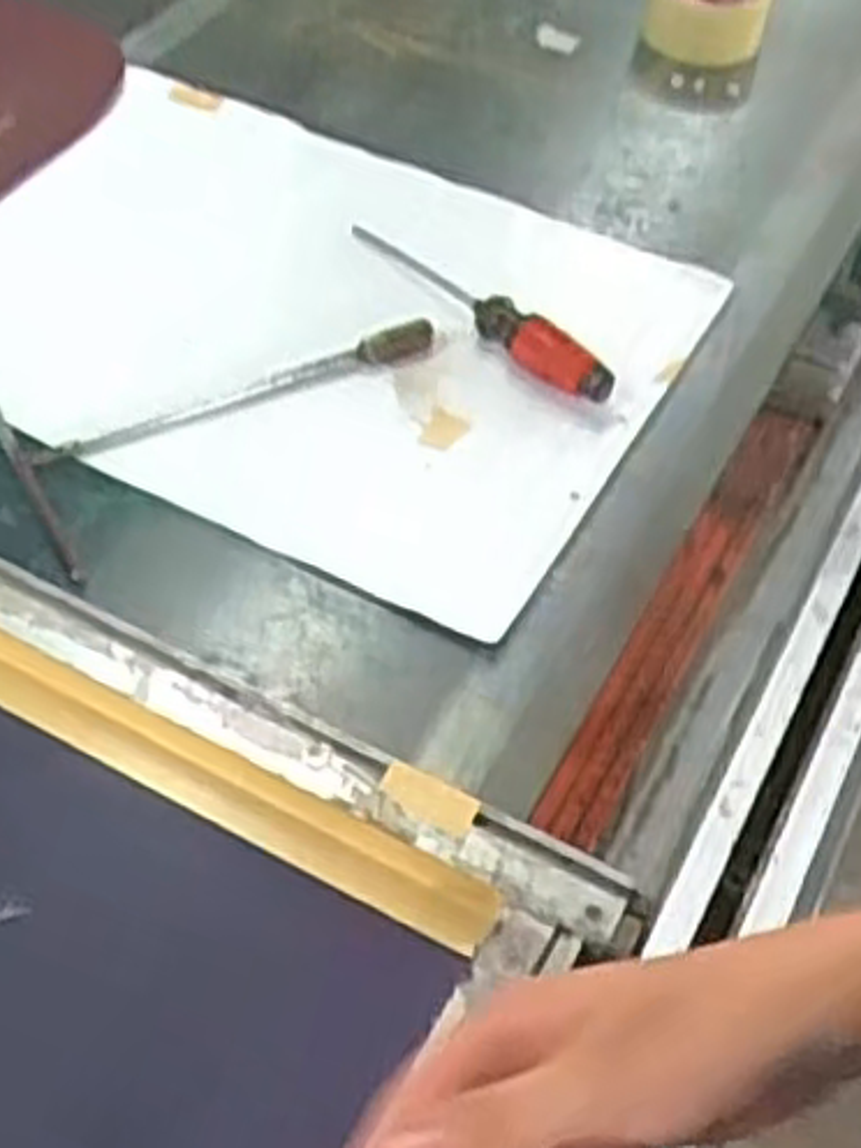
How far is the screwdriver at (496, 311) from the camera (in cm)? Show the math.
Edge pixels: (358, 226), (606, 402)
True size across the line of sight ≈ 20.6 cm
Size in pixels = √((606 − 358)² + (402 − 226)²) = 304 px
Focal length ≈ 1380 px
Distance from the camera = focal length × true size ÷ size in pixels = 1380 × 20.6 ÷ 304 = 93.5 cm
